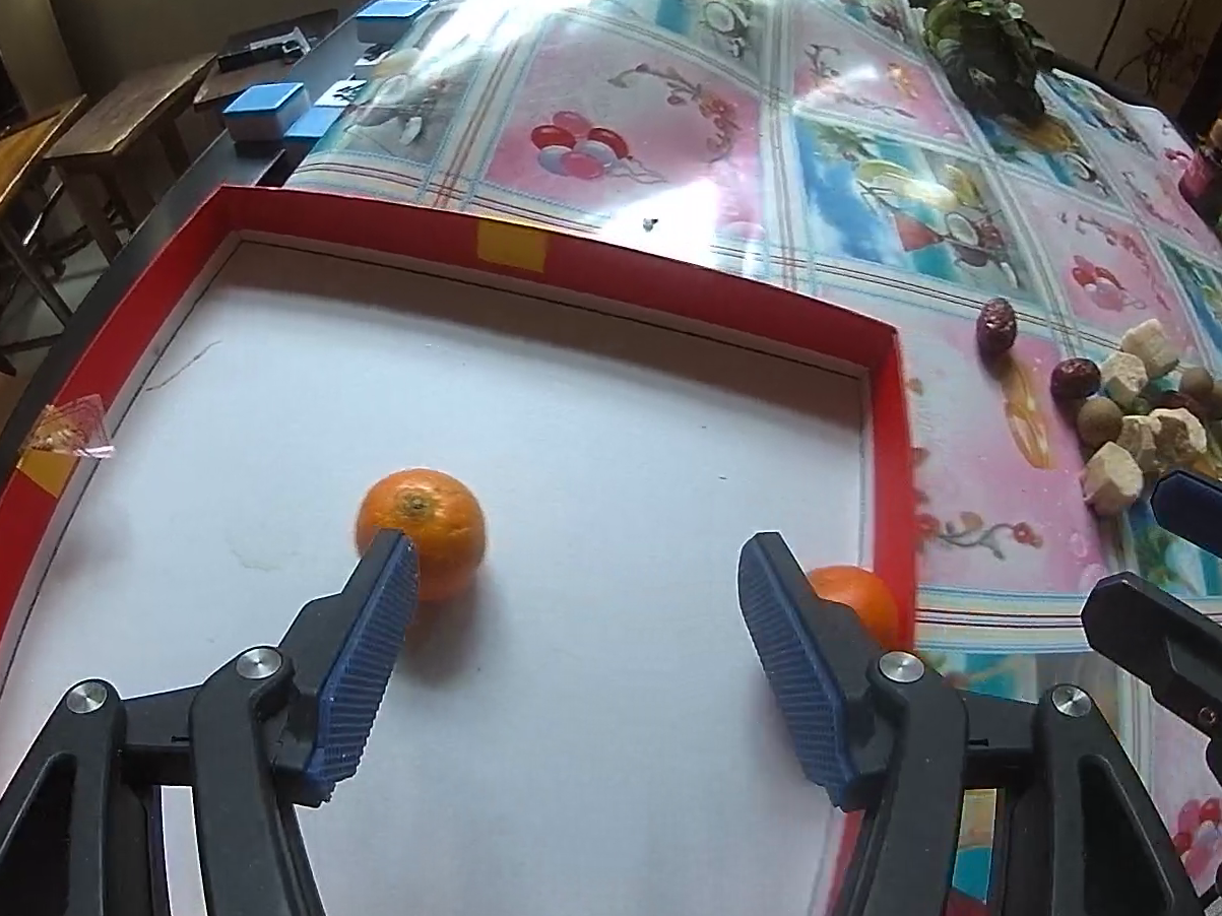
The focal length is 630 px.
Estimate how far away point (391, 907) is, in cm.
11.1
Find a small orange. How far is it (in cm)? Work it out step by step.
Position in the image: (434, 508)
Endpoints: (372, 487), (475, 568)
Span in the image = sqrt((475 - 372)^2 + (568 - 487)^2) = 131 px
Actual span ≈ 3.2 cm
Depth = focal length * actual span / span in the image = 630 * 3.2 / 131 = 15.4 cm
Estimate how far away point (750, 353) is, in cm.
21.4
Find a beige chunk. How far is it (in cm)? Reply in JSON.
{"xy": [1111, 480], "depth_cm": 17.0}
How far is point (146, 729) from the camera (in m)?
0.06
